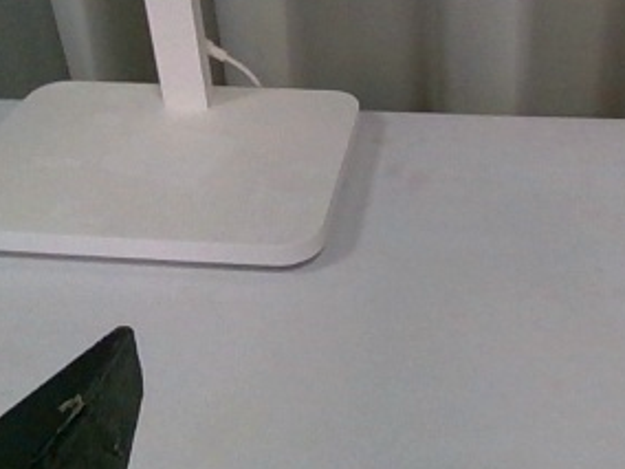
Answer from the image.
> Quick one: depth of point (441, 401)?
~0.355 m
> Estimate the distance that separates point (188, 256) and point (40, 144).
~0.143 m
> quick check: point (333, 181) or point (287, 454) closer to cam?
point (287, 454)
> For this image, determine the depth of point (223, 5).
~0.572 m
